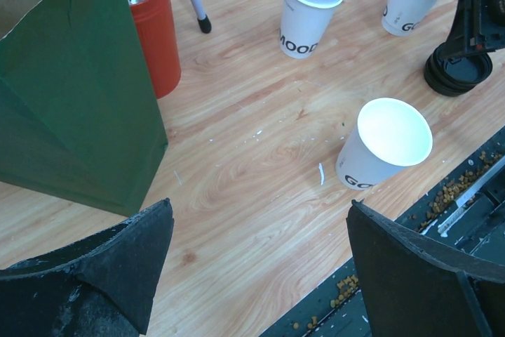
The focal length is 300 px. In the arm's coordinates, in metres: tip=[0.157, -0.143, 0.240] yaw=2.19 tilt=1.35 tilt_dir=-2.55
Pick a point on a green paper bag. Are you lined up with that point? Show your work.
Green paper bag: pixel (64, 135)
Where the gripper would land, going straight down: (236, 272)
Error right in the image ≈ -0.122 m
Error up in the image ≈ 0.054 m
Image right, in the arm's axes = (cos(yaw), sin(yaw)) = (cos(2.19), sin(2.19)) = (-0.580, 0.814)
Image up, in the arm's axes = (-sin(yaw), cos(yaw)) = (-0.814, -0.580)
Move = error right × image right + error up × image up = -0.122 × (-0.580, 0.814) + 0.054 × (-0.814, -0.580) = (0.027, -0.131) m
New position = tip + move = (0.157, -0.143) + (0.027, -0.131) = (0.184, -0.274) m
Distance to move = √(0.027² + (-0.131)²) = 0.134 m
Lined up (within 0.02 m)? 0.134 ≥ 0.02, so no
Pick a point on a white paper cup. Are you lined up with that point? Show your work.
White paper cup: pixel (388, 145)
Where the gripper would land, going straight down: (236, 272)
Error right in the image ≈ 0.159 m
Error up in the image ≈ 0.126 m
Image right, in the arm's axes = (cos(yaw), sin(yaw)) = (cos(2.19), sin(2.19)) = (-0.580, 0.814)
Image up, in the arm's axes = (-sin(yaw), cos(yaw)) = (-0.814, -0.580)
Move = error right × image right + error up × image up = 0.159 × (-0.580, 0.814) + 0.126 × (-0.814, -0.580) = (-0.195, 0.056) m
New position = tip + move = (0.157, -0.143) + (-0.195, 0.056) = (-0.038, -0.087) m
Distance to move = √((-0.195)² + 0.056²) = 0.203 m
Lined up (within 0.02 m)? 0.203 ≥ 0.02, so no
